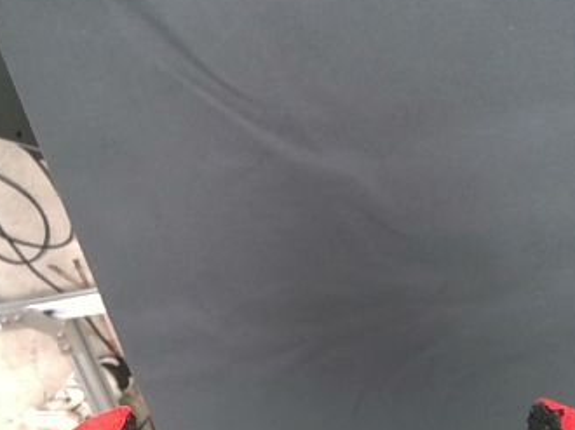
Tell me how far into the scene the point at (279, 7) sits, measured from the camera. (Unit: mm)
The z-distance from the camera to the point at (279, 7) is 233 millimeters.
How far from the camera would you say the point at (554, 80) is? (Unit: mm)
The camera is separated from the point at (554, 80) by 226 millimeters.
The point at (148, 91) — depth? (Unit: mm)
From where the picture was taken, the point at (148, 91) is about 252 millimeters away.
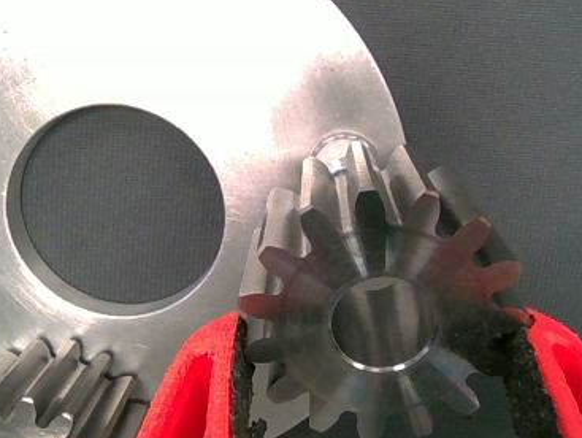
Tell me how far into the scene the point at (30, 242) sits, measured from the camera. (Unit: mm)
The z-distance from the camera to the point at (30, 242) is 158 millimeters.
How far from the camera would you say the point at (145, 240) is? (Unit: mm)
The camera is separated from the point at (145, 240) by 157 millimeters.
The point at (276, 80) — depth? (Unit: mm)
From where the picture was taken, the point at (276, 80) is about 139 millimeters away.
